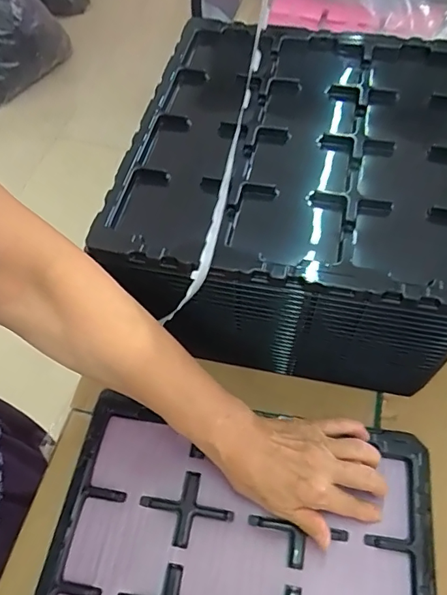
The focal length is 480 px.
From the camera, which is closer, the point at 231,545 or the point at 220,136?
the point at 231,545

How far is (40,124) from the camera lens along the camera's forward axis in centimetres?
200.5

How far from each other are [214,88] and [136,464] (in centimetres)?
42.2

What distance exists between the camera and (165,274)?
40.7 centimetres

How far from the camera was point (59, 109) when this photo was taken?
2046 mm

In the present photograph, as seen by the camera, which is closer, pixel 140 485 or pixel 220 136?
pixel 140 485

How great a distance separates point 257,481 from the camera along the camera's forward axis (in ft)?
1.320

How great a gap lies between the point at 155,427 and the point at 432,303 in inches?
11.58

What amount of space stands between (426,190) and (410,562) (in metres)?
0.349

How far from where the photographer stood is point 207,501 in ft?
1.495

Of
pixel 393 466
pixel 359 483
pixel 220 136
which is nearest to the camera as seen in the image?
pixel 359 483

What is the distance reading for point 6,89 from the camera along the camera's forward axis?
1.777 metres

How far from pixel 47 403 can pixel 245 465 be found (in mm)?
497

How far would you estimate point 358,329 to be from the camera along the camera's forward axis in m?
0.423

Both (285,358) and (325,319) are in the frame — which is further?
(285,358)

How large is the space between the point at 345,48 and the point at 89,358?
0.470 meters

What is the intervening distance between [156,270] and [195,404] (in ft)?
0.386

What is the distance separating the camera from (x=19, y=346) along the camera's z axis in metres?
0.792

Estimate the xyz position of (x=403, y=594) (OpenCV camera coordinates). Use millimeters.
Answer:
(153, 253, 402)

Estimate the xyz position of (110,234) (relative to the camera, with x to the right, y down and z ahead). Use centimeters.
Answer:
(-10.0, -5.5, 42.6)

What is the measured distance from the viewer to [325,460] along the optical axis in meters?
0.415

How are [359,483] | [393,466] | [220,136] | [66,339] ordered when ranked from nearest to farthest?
[66,339]
[359,483]
[393,466]
[220,136]

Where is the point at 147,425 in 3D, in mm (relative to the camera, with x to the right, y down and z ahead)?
(-80, 134, 499)
